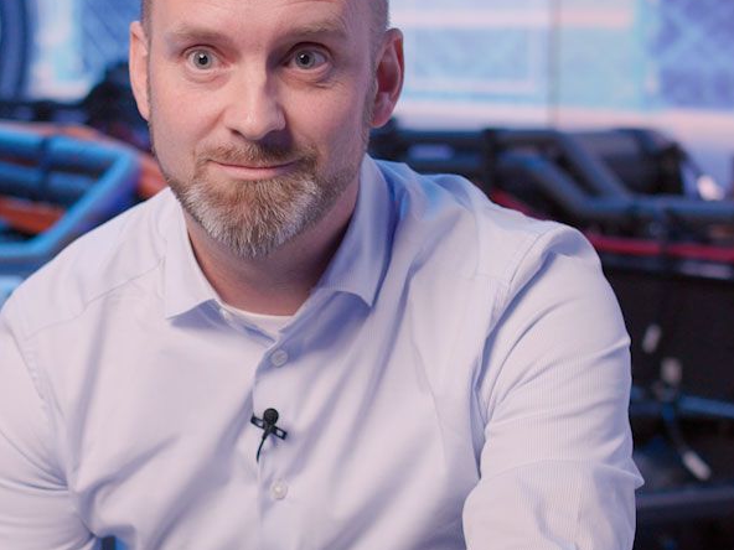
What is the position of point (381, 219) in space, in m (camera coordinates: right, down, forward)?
(0.01, -0.04, 1.69)

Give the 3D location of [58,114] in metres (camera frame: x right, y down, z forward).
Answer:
(-0.72, -0.38, 5.13)

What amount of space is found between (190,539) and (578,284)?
35 cm

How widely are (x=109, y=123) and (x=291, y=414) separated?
316cm

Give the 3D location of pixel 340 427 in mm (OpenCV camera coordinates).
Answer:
(-20, 114, 1639)

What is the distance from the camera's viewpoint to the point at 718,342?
3.70 metres

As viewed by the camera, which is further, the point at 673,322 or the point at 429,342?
the point at 673,322

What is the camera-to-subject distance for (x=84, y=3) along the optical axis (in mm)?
6601

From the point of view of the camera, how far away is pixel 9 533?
172 cm

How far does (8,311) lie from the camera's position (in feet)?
5.63

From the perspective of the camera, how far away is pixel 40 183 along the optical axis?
13.5 ft

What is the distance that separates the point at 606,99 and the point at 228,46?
11.2ft

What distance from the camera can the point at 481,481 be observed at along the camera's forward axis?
159cm

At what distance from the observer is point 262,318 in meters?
1.66

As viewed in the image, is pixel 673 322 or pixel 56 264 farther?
pixel 673 322

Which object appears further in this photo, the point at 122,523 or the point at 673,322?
the point at 673,322

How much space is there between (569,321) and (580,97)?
3.39m

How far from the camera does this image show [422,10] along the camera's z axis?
211 inches

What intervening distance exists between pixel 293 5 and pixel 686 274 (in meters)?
2.30

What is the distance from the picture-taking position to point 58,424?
169 cm

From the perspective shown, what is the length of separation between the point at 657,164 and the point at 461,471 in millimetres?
3003
